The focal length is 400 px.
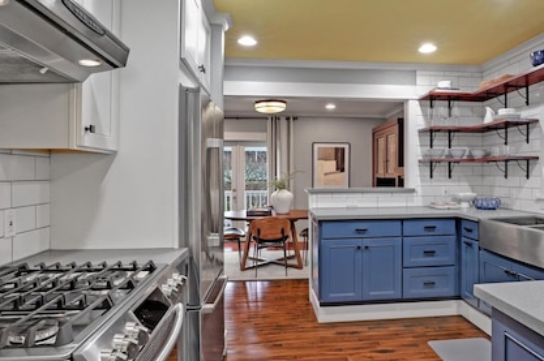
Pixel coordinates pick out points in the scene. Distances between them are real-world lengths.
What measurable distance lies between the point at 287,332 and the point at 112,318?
2.29 metres

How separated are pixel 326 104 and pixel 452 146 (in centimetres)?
259

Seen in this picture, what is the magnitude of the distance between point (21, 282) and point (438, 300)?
9.94 ft

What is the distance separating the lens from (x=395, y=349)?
2.75 metres

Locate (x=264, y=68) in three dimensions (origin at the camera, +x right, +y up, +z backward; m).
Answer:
(-0.07, 1.15, -4.14)

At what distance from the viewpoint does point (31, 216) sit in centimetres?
184

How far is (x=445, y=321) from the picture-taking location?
10.6 feet

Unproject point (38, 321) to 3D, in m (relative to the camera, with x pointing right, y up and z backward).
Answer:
(-0.55, -0.33, -1.04)

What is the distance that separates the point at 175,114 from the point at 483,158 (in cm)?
295

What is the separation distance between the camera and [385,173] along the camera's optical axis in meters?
6.24

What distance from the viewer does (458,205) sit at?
12.3 feet

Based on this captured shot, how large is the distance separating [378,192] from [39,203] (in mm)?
3014

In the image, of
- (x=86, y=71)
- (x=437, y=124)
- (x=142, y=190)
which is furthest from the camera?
(x=437, y=124)

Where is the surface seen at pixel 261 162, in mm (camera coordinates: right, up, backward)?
(-166, 342, -7553)

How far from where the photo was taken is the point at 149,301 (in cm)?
136

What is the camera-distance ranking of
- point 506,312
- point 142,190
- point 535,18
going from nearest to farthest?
1. point 506,312
2. point 142,190
3. point 535,18

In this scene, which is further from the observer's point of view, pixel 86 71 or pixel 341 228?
pixel 341 228

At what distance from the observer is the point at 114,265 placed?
5.28 ft

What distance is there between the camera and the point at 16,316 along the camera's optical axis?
1.09 m

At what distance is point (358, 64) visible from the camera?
408 centimetres

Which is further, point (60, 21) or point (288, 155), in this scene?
point (288, 155)

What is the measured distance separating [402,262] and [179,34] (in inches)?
96.7
